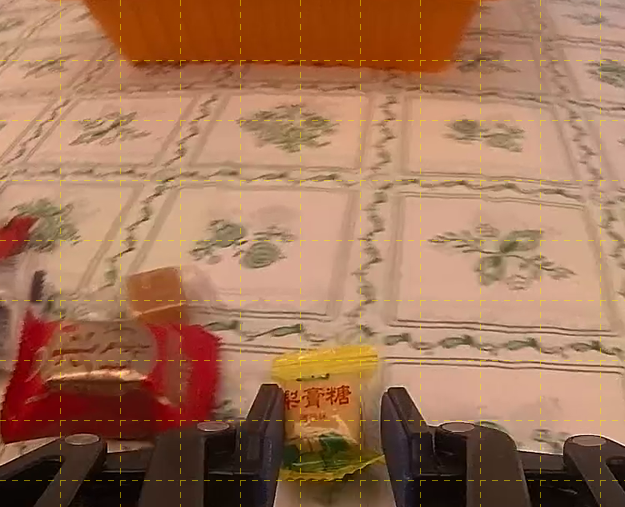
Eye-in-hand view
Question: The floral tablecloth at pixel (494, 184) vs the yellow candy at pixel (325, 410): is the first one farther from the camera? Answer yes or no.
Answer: Yes

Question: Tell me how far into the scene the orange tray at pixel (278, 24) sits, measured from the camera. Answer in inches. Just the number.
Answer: 12.8

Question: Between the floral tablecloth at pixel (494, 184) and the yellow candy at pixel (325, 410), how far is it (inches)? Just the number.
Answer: 6.2

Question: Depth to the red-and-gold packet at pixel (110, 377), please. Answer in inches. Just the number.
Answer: 6.2

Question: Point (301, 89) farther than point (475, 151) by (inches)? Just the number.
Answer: 2.2

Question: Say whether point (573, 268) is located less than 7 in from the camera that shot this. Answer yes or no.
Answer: No

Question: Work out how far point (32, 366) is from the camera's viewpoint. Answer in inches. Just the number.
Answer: 6.5

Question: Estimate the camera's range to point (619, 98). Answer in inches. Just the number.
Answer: 12.3

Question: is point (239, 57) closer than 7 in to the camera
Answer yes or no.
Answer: No

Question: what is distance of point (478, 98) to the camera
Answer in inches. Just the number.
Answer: 12.3

